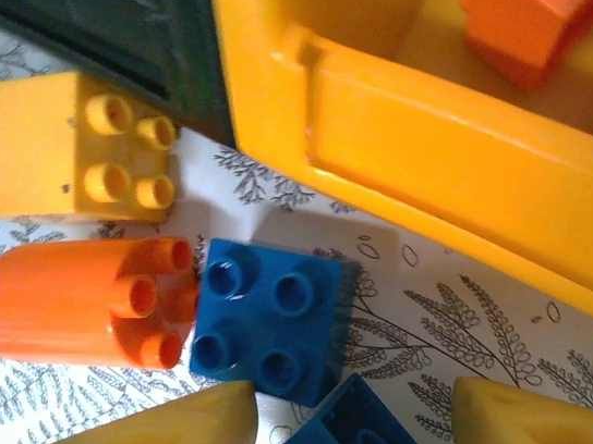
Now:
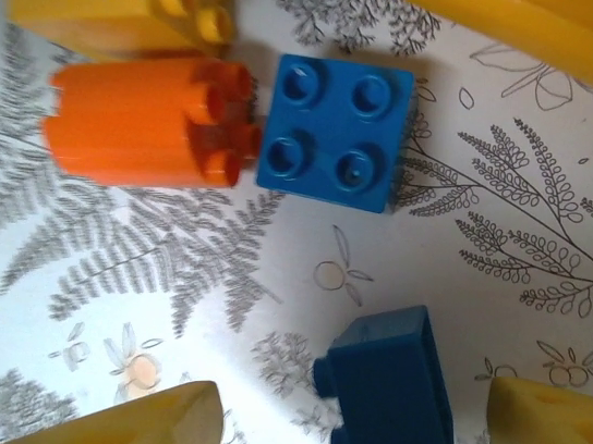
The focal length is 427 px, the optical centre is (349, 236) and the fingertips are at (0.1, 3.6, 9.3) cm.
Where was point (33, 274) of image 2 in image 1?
out of view
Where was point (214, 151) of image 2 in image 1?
[147, 336]
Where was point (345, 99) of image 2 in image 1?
[270, 294]
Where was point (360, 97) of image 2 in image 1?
[283, 294]
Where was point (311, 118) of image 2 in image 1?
[242, 305]
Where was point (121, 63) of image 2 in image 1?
[55, 248]
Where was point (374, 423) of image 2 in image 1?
out of view
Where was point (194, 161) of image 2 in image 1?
[123, 351]
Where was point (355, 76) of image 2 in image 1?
[281, 270]
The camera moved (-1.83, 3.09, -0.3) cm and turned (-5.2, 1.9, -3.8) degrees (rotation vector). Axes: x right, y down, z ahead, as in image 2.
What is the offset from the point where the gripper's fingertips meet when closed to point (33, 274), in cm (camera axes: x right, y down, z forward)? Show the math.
In image 1: out of view, so can't triangulate
Depth by eye ≈ 13.8 cm
Right of the camera ≈ -10.4 cm
Down from the camera ≈ 1.2 cm
Offset = (right, down, depth) - fingertips = (-10.4, 1.2, 13.8) - (0.1, 3.6, 9.3) = (-10.5, -2.4, 4.5) cm
Is that point where the fingertips would close? no
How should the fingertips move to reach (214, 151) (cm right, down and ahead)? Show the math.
In image 1: (147, 336)
Lens distortion: small
Without the rotation = (147, 336) rotated by (5.2, -1.9, 3.8) degrees = (128, 283)
Parallax in y = 283 - 151 = 132 px
Pixels from centre = 283 - 236 = 47 px
Depth = (focal length × move down - pixels from centre × move ahead) / parallax = (427 × 3.09 - 47 × (-0.3)) / 132 = (1319.43 - (-14.1)) / 132 = 1333.53 / 132 = 10.1 cm
Right of the camera = (x - centre x) × depth / focal length = (214 - 349) × 10.1 / 427 = -3.2 cm
Down from the camera = (y - centre y) × depth / focal length = (151 - 236) × 10.1 / 427 = -2.0 cm
Offset = (right, down, depth) - fingertips = (-3.2, -2.0, 10.1) - (0.1, 3.6, 9.3) = (-3.3, -5.6, 0.8) cm
Is that point where the fingertips would close? no
